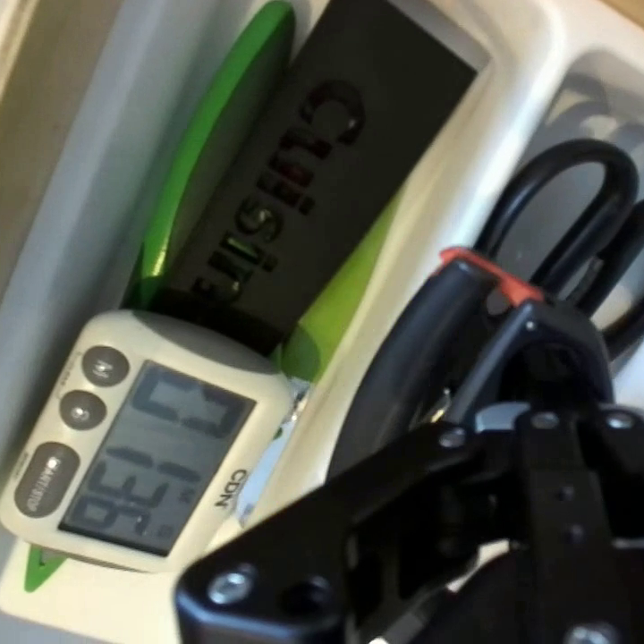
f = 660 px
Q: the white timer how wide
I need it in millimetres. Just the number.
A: 60
